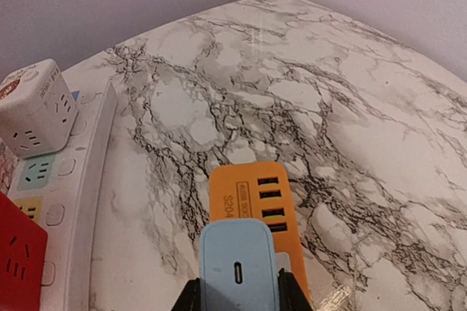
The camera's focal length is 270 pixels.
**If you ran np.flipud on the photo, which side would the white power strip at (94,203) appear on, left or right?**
left

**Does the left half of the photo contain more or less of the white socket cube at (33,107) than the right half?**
more

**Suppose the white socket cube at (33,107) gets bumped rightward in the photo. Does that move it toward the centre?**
yes

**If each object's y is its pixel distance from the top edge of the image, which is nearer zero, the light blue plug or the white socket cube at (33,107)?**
the white socket cube

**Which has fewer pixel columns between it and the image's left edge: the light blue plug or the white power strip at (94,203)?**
the white power strip

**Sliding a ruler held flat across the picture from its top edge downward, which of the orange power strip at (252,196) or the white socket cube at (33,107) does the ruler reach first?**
the white socket cube

